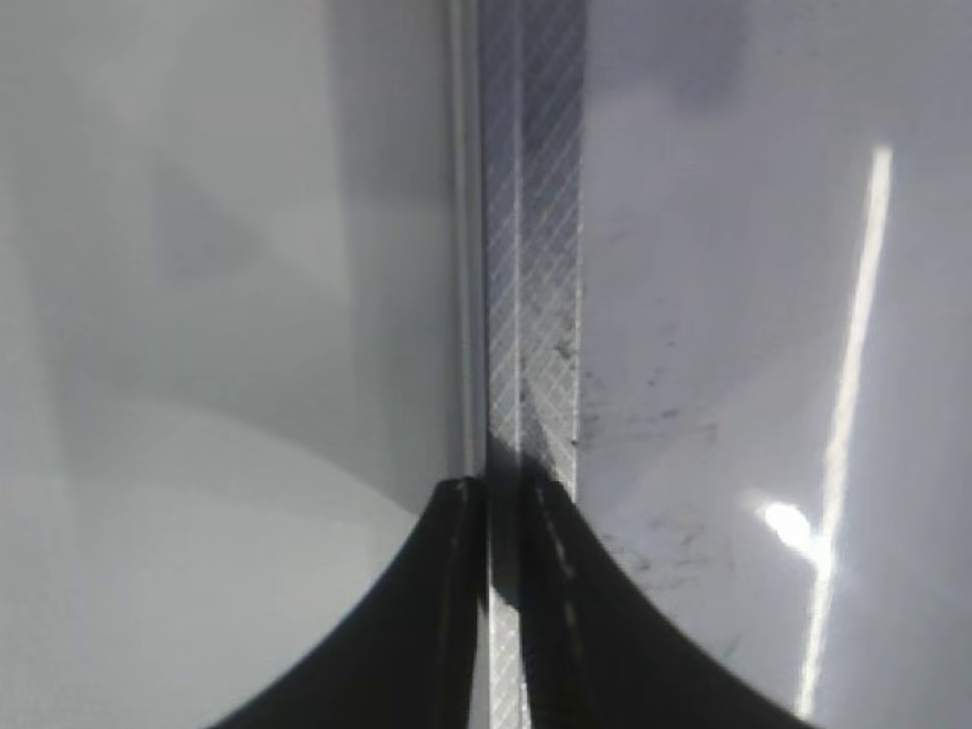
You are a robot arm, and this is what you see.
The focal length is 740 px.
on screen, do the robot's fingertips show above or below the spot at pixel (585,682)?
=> above
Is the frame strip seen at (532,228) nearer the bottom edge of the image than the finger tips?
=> no
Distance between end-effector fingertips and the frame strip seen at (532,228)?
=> 2.0 in
